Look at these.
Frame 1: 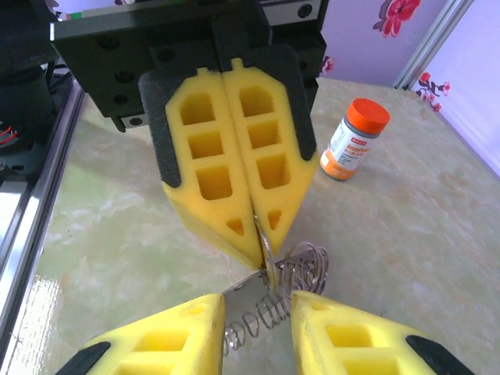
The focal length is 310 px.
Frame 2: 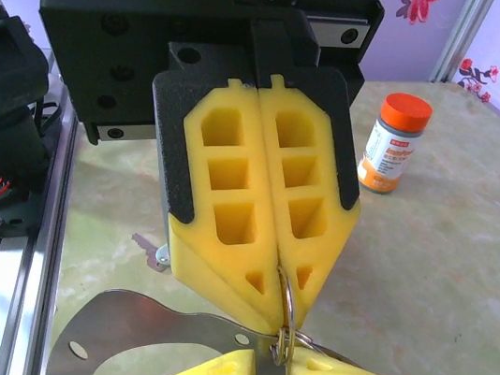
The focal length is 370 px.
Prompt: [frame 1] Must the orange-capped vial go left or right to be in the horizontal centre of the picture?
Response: left

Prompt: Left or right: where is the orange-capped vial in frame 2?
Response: right

